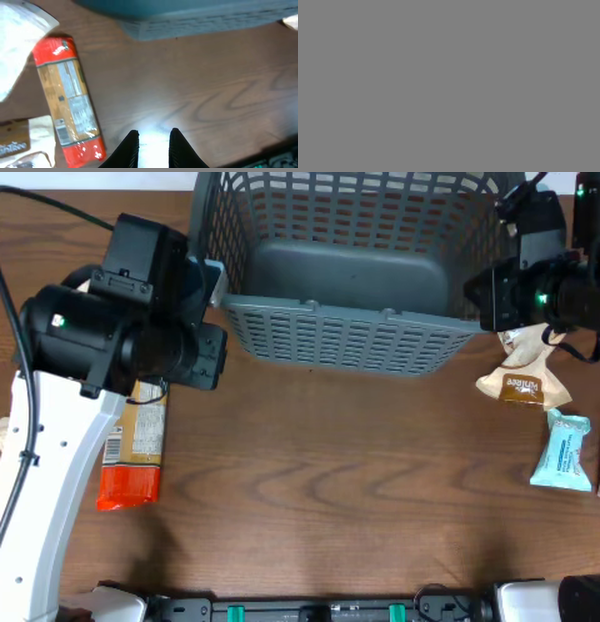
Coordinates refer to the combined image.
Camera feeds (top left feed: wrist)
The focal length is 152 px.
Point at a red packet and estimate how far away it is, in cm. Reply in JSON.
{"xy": [69, 98], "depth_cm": 32.3}
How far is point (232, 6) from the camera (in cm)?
10.0
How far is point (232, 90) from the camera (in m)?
0.401
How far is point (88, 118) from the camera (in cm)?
33.3
